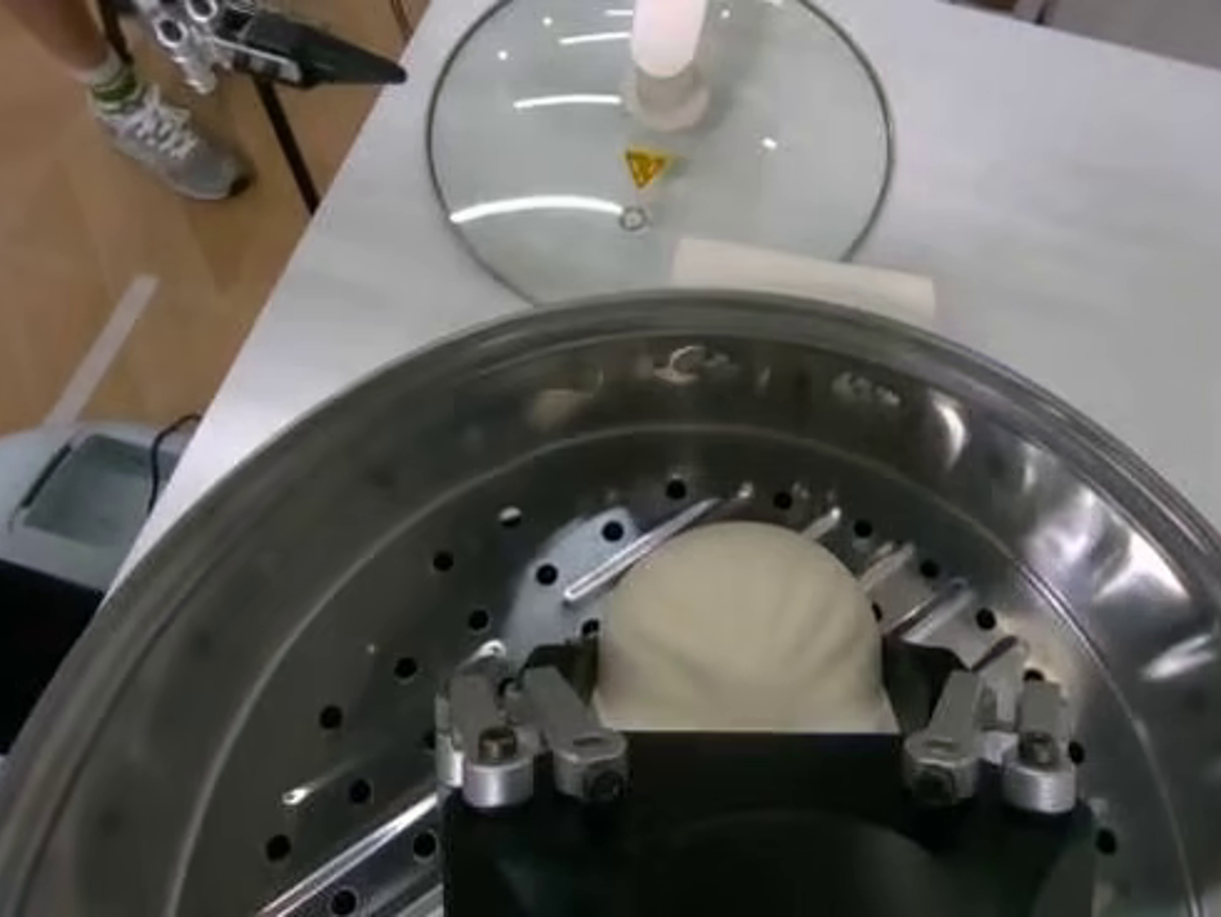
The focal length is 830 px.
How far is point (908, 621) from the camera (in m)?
0.254
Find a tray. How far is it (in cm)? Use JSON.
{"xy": [397, 721], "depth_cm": 23.9}
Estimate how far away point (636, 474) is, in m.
0.269
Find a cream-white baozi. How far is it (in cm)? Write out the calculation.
Pixel: (743, 624)
Edges: (601, 626), (878, 626)
Apparent size = 878 - 601 = 277 px
Physical size: about 7.8 cm
Depth = focal length * physical size / apparent size = 830 * 7.8 / 277 = 23.4 cm
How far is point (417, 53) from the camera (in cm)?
51.7
